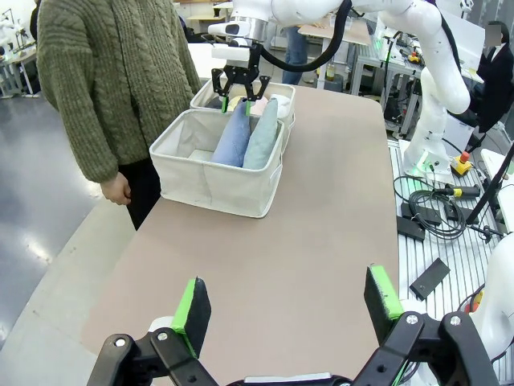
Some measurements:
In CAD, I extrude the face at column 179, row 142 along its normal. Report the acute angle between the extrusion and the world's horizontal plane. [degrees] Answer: about 5 deg
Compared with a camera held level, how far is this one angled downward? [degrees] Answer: about 45 deg
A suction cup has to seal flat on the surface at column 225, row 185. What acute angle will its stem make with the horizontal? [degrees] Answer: about 1 deg
